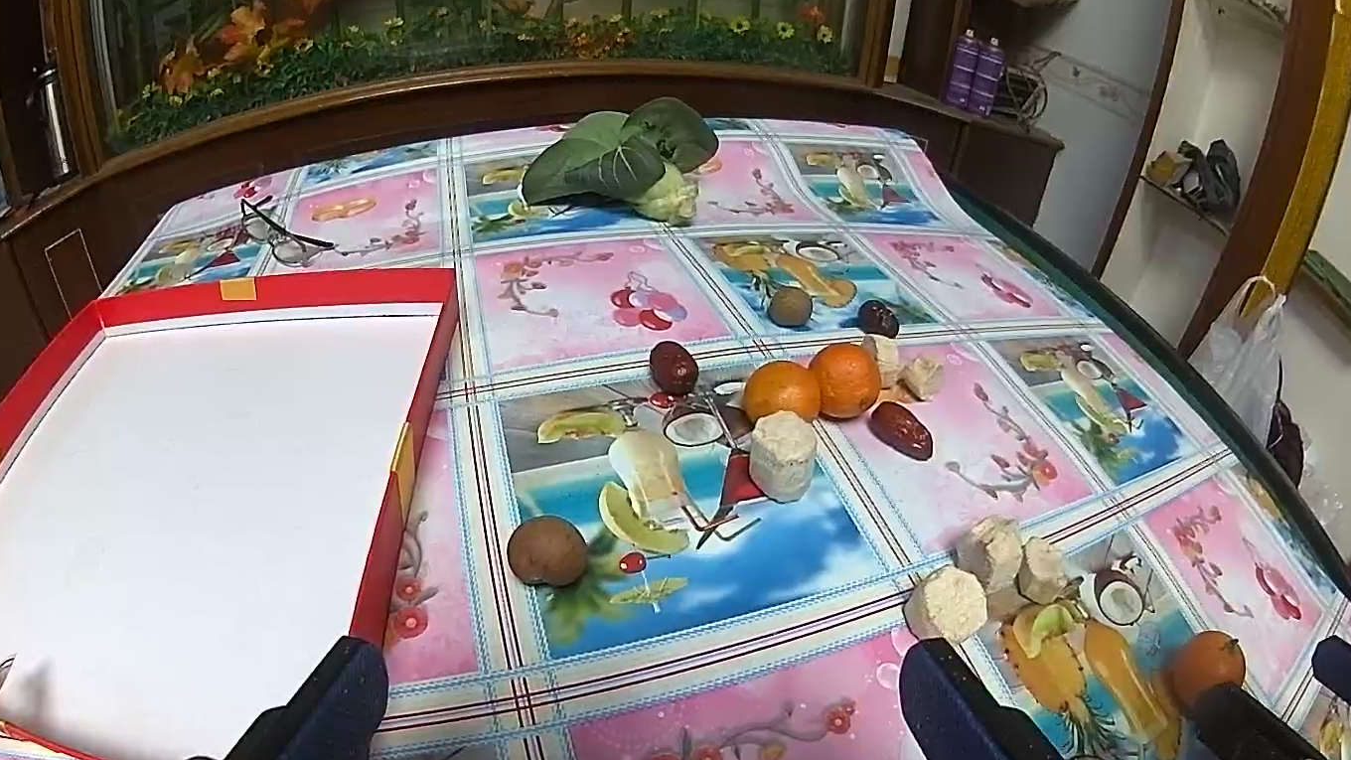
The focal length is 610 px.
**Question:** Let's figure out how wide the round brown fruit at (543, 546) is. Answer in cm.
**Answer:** It measures about 2.4 cm.

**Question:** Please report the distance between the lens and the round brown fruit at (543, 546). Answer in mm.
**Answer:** Its depth is about 179 mm.

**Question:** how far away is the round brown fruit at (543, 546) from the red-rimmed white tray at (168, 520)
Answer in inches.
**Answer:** Approximately 6.0 in.

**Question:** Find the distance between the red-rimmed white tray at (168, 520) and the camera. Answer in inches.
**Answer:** The depth is 7.2 in.

